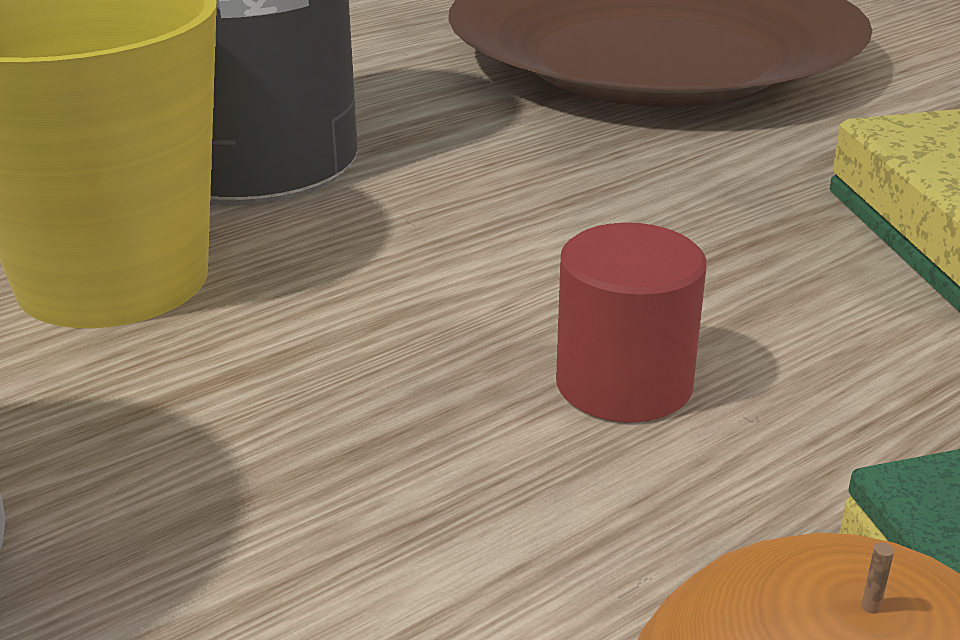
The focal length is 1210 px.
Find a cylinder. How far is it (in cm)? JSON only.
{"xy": [629, 321], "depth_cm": 28.1}
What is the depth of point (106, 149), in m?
0.302
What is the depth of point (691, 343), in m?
0.292
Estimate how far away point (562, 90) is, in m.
0.490
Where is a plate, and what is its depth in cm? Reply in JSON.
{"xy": [664, 44], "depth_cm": 52.6}
